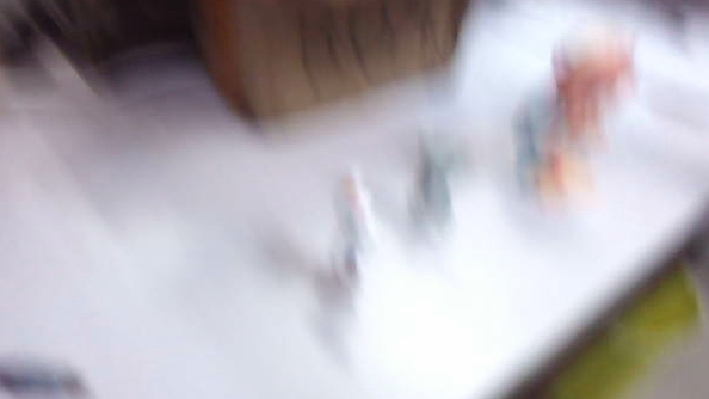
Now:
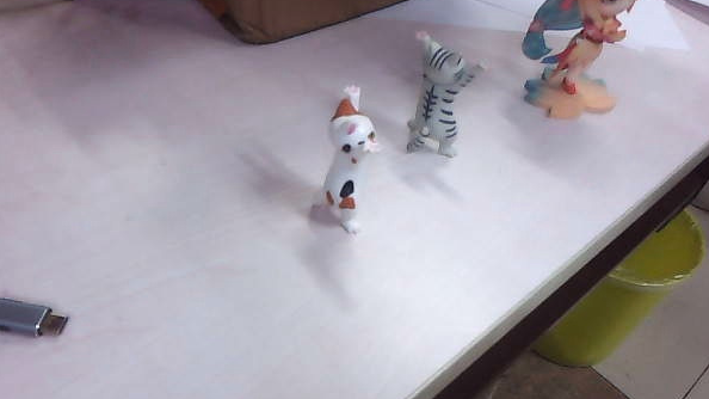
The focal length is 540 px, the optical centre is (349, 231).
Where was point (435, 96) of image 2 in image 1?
[429, 175]
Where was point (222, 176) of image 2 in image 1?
[237, 250]
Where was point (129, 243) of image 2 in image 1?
[152, 313]
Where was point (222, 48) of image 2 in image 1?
[238, 132]
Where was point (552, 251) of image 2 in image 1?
[541, 321]
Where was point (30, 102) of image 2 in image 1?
[64, 182]
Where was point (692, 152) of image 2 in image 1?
[671, 228]
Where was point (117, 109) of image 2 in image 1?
[143, 188]
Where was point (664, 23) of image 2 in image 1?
[643, 107]
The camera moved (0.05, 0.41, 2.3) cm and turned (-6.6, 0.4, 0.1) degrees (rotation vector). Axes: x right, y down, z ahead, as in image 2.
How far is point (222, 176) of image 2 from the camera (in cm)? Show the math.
Match in image 1: (237, 250)
Lens distortion: small
With the camera's turn undone = (237, 250) rotated by (6.6, -0.4, -0.1) degrees = (233, 188)
Disparity in y = 188 − 176 = 12 px
Pixels from centre = 188 − 231 = -43 px
Depth = (focal length × move down − pixels from centre × move ahead) ÷ disparity = (540 × 0.41 − (-43) × 2.3) ÷ 12 = (221.4 − (-98.9)) ÷ 12 = 320.3 ÷ 12 = 26.7 cm
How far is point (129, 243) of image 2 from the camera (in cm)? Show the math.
Match in image 1: (152, 313)
Lens distortion: small
With the camera's turn undone = (152, 313) rotated by (6.6, -0.4, -0.1) degrees = (150, 251)
Disparity in x = 150 − 129 = 21 px
Pixels from centre = 150 − 349 = -199 px
Depth = (focal length × move right − pixels from centre × move ahead) ÷ disparity = (540 × 0.05 − (-199) × 2.3) ÷ 21 = (27 − (-457.7)) ÷ 21 = 484.7 ÷ 21 = 23.1 cm
